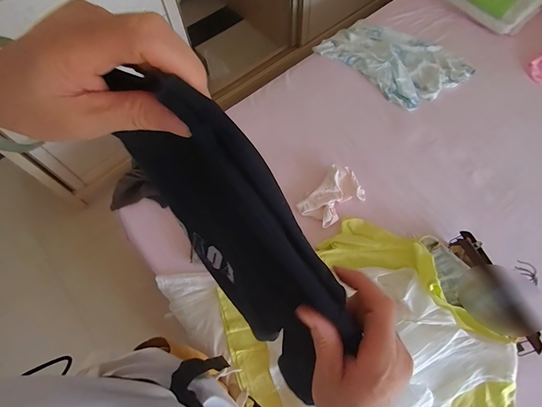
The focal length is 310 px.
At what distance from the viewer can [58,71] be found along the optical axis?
14.3 centimetres

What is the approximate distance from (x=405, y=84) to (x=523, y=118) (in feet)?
1.378

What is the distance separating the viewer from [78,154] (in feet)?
4.389

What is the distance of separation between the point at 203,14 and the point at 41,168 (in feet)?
5.112

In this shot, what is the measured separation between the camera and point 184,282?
92.6 centimetres

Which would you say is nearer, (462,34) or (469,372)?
(469,372)

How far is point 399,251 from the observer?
871mm

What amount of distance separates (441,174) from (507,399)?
64.2cm

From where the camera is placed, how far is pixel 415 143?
1.109 m

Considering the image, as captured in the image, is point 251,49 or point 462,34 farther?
point 251,49

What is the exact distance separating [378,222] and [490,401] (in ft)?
1.694

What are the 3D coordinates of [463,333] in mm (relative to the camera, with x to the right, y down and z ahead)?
(464, 315, 761)

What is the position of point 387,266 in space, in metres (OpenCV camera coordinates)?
(0.317, 0.171, 0.858)

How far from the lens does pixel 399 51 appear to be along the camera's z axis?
4.173 ft

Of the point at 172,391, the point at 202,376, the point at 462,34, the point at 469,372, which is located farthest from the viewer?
the point at 462,34

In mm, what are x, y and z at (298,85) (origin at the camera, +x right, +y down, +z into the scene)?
(109, -477, 1271)

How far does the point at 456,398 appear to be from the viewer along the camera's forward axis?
746 millimetres

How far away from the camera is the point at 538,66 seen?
1.207 m

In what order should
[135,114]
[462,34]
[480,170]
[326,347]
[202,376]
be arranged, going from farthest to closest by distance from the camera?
1. [462,34]
2. [480,170]
3. [202,376]
4. [326,347]
5. [135,114]

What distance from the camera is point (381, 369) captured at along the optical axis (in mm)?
199

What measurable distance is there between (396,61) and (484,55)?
1.144ft

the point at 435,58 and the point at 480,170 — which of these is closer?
the point at 480,170

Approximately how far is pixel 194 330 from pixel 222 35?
1.976 m
